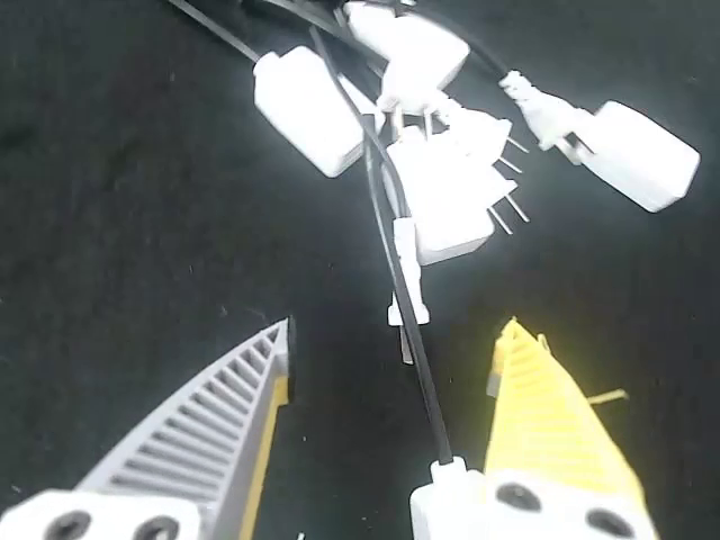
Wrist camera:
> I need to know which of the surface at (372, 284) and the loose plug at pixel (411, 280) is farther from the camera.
surface at (372, 284)
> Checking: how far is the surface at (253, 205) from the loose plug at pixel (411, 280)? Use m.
0.075
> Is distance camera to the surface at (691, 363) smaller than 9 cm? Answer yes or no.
No
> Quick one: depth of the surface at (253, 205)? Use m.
0.205
